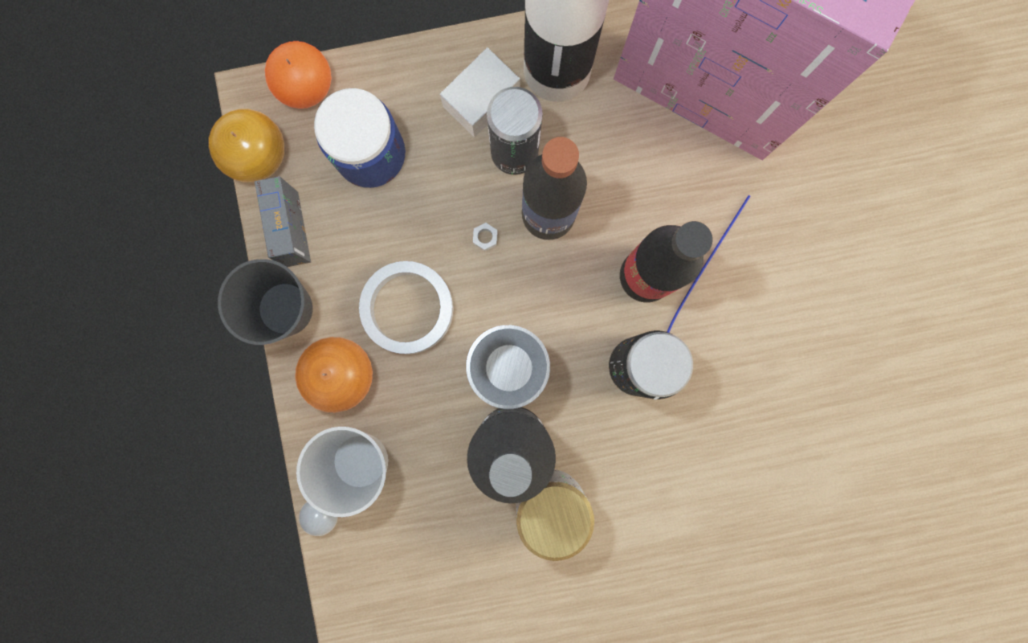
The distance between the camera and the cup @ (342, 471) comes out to 850 millimetres.
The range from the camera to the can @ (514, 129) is 743 millimetres.
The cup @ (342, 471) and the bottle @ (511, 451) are 331 millimetres apart.
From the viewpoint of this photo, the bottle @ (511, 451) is 582 millimetres away.
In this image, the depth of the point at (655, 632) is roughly 842 millimetres.
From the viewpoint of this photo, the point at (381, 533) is 849 millimetres away.
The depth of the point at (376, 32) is 1600 millimetres.
